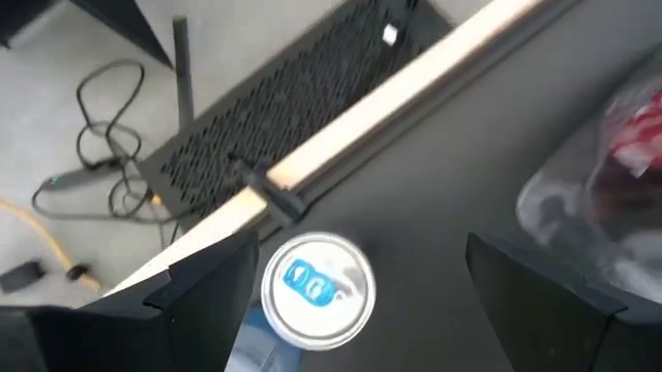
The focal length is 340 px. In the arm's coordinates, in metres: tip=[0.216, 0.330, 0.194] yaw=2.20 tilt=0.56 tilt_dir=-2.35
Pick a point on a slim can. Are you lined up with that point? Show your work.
Slim can: pixel (316, 286)
Where the gripper would land: (367, 250)
Error right in the image ≈ -0.024 m
Error up in the image ≈ -0.016 m
Image right, in the arm's axes = (cos(yaw), sin(yaw)) = (cos(2.20), sin(2.20)) = (-0.589, 0.808)
Image up, in the arm's axes = (-sin(yaw), cos(yaw)) = (-0.808, -0.589)
Move = error right × image right + error up × image up = -0.024 × (-0.589, 0.808) + (-0.016) × (-0.808, -0.589) = (0.027, -0.010) m
Goal = tip + move = (0.216, 0.330) + (0.027, -0.010) = (0.243, 0.320) m
Length of the move = √(0.027² + (-0.010)²) = 0.029 m
Lined up (within 0.02 m)? 0.029 ≥ 0.02, so no
